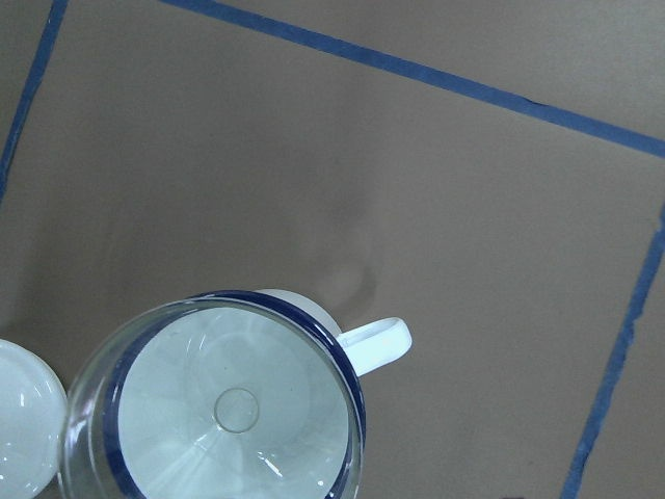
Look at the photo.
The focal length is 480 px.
how far away is the point at (539, 437) from the camera in this shot
A rough figure will do. 29 cm
depth of the point at (457, 297)
A rough figure will do. 29 cm
How far into the scene is the point at (99, 60), counting from the camera? A rough figure will do. 31 cm
